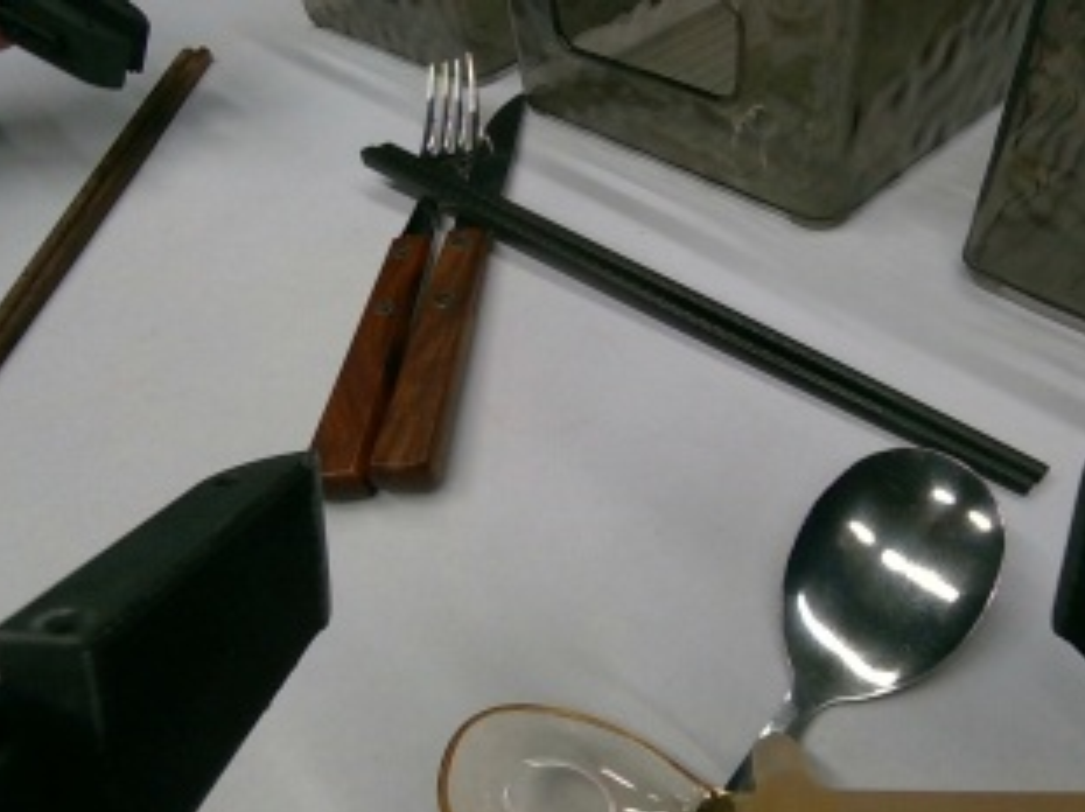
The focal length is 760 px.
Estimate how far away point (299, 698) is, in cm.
15.0
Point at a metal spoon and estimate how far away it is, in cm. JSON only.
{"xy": [897, 551], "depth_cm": 14.2}
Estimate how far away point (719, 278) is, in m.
0.22
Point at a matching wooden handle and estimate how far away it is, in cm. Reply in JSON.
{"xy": [348, 432], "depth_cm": 18.2}
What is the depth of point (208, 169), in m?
0.31
